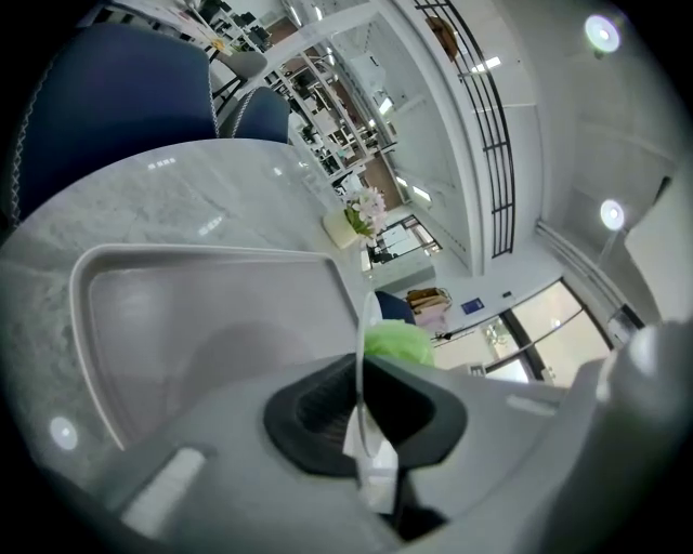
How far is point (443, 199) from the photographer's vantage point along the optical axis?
11.348 feet

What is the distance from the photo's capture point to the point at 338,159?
2.050 m

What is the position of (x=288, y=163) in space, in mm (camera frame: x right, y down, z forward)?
(-209, -359, 447)

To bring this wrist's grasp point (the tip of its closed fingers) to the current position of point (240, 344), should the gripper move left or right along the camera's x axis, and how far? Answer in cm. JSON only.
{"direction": "left", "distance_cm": 11.8}

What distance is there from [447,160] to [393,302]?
279.4cm

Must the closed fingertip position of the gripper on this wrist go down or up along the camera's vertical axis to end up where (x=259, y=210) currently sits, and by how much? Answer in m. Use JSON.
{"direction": "up", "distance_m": 0.167}

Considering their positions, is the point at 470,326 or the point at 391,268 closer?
the point at 470,326

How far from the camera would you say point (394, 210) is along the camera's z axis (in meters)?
5.485

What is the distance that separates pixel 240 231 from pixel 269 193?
14.9cm

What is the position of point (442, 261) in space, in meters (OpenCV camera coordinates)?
(2.517, -0.391, 4.285)

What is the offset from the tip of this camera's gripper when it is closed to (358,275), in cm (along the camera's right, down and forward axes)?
(1.4, -5.2, 52.8)

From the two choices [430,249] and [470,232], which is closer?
[470,232]

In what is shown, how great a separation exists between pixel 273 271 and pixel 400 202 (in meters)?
5.979

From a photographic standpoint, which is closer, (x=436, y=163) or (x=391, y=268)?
(x=436, y=163)

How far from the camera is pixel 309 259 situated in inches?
12.23

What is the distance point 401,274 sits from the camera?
4238 mm

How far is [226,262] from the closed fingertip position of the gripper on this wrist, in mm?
171

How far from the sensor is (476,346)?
276.5 cm

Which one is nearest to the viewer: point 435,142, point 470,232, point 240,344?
point 240,344

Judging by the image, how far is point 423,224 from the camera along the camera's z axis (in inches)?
199.14

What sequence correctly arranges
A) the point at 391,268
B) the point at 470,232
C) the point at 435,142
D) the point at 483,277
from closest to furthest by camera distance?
the point at 435,142, the point at 470,232, the point at 483,277, the point at 391,268

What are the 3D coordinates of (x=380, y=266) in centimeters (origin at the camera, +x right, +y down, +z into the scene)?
(81.9, -25.2, 484.6)

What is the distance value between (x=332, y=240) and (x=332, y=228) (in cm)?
4.0

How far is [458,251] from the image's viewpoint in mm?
3975

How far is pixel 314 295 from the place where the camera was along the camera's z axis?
28.7cm

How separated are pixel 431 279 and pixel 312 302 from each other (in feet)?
14.384

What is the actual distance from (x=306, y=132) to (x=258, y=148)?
5.413 m
